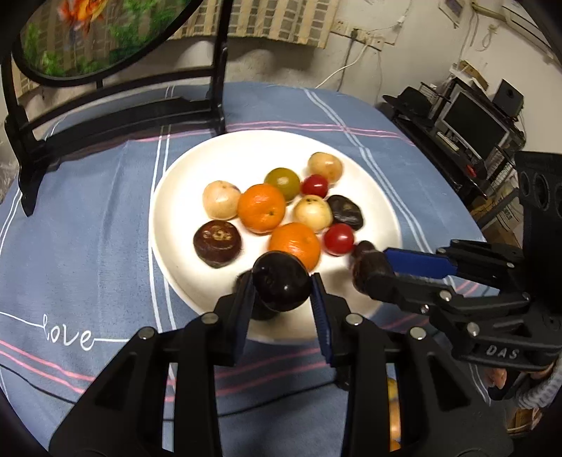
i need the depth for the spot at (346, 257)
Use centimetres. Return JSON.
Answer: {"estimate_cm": 21.2}
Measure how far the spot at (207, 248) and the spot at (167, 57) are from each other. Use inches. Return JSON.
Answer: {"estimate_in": 35.2}
